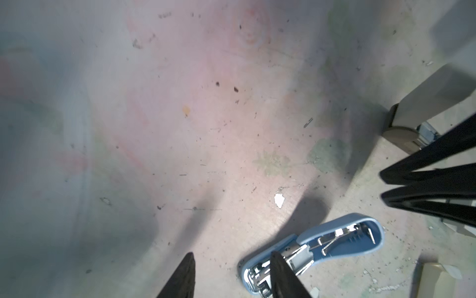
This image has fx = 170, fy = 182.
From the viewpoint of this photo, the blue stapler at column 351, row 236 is 13.9 cm away.
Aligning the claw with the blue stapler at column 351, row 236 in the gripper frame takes 10.1 cm right and 2.6 cm down.
